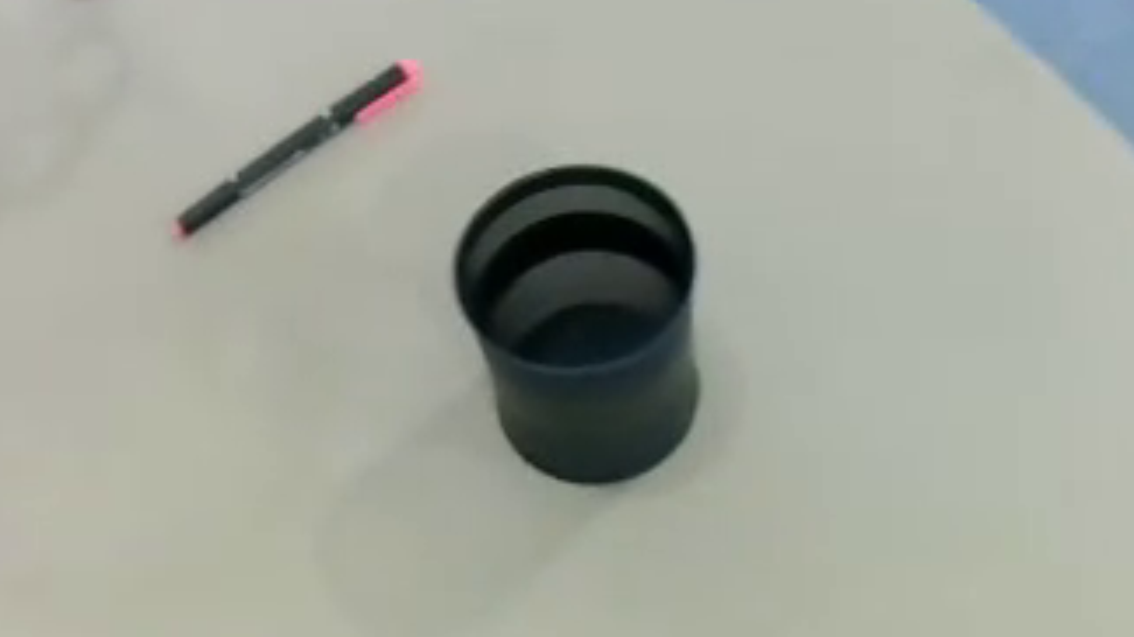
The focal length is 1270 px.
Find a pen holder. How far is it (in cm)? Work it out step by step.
Location: (572, 267)
Endpoints: (572, 166), (581, 481)
Span in the image = √((581 - 572)² + (481 - 166)²) = 315 px
Actual span ≈ 11.9 cm
Distance from the camera = focal length × actual span / span in the image = 1270 × 11.9 / 315 = 48.0 cm
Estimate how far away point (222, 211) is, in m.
0.544
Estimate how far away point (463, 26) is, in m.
0.585
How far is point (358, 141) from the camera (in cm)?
55.9
